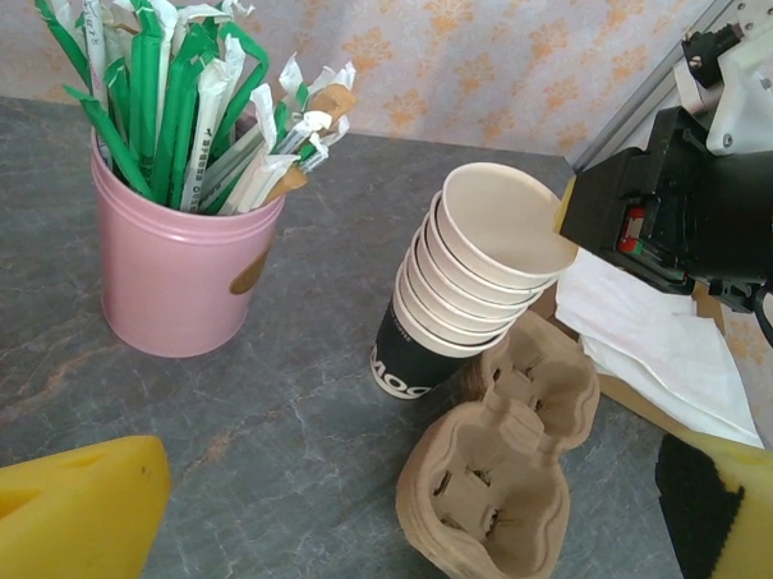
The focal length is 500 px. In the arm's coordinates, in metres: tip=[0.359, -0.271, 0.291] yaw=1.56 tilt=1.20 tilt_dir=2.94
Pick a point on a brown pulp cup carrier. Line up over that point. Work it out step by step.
Brown pulp cup carrier: pixel (483, 501)
Going straight down, the gripper lands: below the picture
Error right in the picture: about 0.168 m
Error up in the picture: about 0.072 m
Picture right, in the arm's axes = (cos(yaw), sin(yaw)) = (cos(1.56), sin(1.56)) = (0.011, 1.000)
Picture up, in the arm's axes = (-sin(yaw), cos(yaw)) = (-1.000, 0.011)
Move = error right * picture right + error up * picture up = 0.168 * (0.011, 1.000) + 0.072 * (-1.000, 0.011) = (-0.070, 0.169) m
Goal = tip + move = (0.359, -0.271) + (-0.070, 0.169) = (0.289, -0.102) m
Distance to move = sqrt((-0.070)^2 + 0.169^2) = 0.183 m
Lined up to begin with (within 0.02 m)? 0.183 >= 0.02, so no
